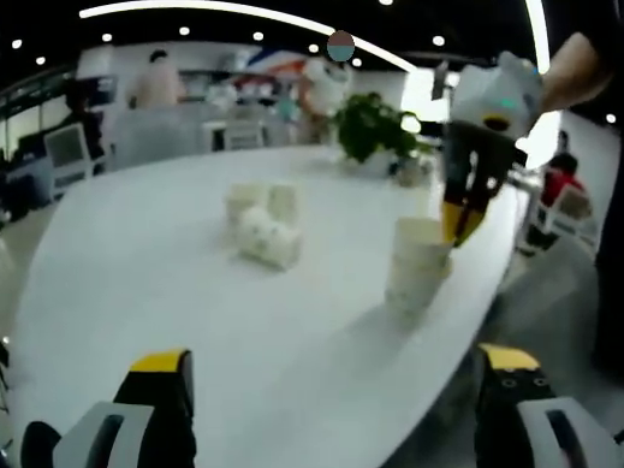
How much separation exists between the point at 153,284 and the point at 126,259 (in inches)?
3.88

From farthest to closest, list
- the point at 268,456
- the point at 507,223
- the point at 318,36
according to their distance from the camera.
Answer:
the point at 318,36 > the point at 507,223 > the point at 268,456

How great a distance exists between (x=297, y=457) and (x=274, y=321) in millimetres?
159

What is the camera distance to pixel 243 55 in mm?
4280

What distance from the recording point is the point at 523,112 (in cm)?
14.5

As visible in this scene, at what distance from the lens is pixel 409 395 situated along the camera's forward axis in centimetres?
20.2

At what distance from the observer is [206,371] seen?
0.686 ft

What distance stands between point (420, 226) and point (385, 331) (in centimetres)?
12.9

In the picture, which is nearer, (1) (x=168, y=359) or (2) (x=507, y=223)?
(1) (x=168, y=359)

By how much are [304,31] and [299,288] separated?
248.40 inches

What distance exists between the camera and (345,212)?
1.948ft

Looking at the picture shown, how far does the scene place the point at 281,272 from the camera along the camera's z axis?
1.203ft

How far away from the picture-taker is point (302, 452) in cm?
14.9

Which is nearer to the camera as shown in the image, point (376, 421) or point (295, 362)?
point (376, 421)

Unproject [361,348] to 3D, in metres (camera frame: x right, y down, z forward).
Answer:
(0.053, 0.124, 0.256)

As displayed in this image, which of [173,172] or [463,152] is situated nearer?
[463,152]

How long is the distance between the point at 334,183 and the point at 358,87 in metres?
6.07

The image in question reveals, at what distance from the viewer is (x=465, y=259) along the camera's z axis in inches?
17.66

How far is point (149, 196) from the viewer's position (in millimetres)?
593

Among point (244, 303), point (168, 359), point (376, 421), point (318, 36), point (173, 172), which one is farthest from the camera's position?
point (318, 36)

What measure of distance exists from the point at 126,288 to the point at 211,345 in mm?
171

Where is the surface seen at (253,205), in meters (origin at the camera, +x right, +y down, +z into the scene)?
(-0.091, -0.045, 0.388)

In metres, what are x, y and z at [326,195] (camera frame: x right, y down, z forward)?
(0.039, -0.105, 0.692)
